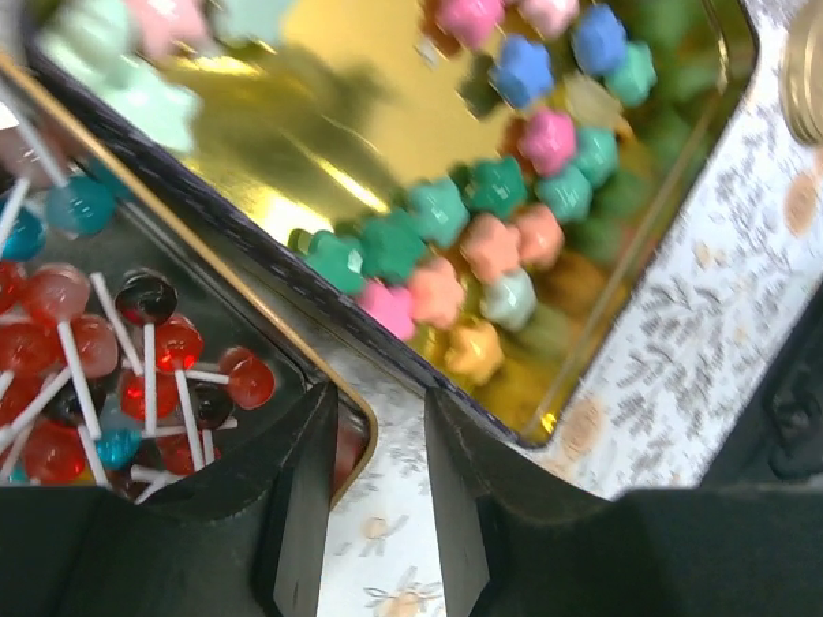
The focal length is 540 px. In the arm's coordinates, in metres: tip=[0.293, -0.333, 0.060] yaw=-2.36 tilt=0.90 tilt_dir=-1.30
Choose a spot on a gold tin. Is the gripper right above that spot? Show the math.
Gold tin: pixel (42, 101)
Going straight down, the gripper lands at: (320, 372)
Gap right in the image ≈ -0.076 m
Gap up in the image ≈ 0.071 m
Image right, in the arm's axes = (cos(yaw), sin(yaw)) = (cos(-2.36), sin(-2.36)) = (-0.710, -0.704)
Image up, in the arm's axes = (-sin(yaw), cos(yaw)) = (0.704, -0.710)
Move = gap right × image right + gap up × image up = -0.076 × (-0.710, -0.704) + 0.071 × (0.704, -0.710) = (0.104, 0.003) m
Goal = tip + move = (0.293, -0.333) + (0.104, 0.003) = (0.397, -0.330) m
Distance to move = √(0.104² + 0.003²) = 0.104 m
Lined up (within 0.02 m)? 0.104 ≥ 0.02, so no
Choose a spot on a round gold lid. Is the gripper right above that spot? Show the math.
Round gold lid: pixel (807, 68)
Going straight down, the gripper lands at: (320, 372)
Gap right in the image ≈ 0.283 m
Gap up in the image ≈ 0.145 m
Image right, in the arm's axes = (cos(yaw), sin(yaw)) = (cos(-2.36), sin(-2.36)) = (-0.710, -0.704)
Image up, in the arm's axes = (-sin(yaw), cos(yaw)) = (0.704, -0.710)
Move = gap right × image right + gap up × image up = 0.283 × (-0.710, -0.704) + 0.145 × (0.704, -0.710) = (-0.099, -0.302) m
Goal = tip + move = (0.293, -0.333) + (-0.099, -0.302) = (0.194, -0.635) m
Distance to move = √((-0.099)² + (-0.302)²) = 0.318 m
Lined up (within 0.02 m)? 0.318 ≥ 0.02, so no
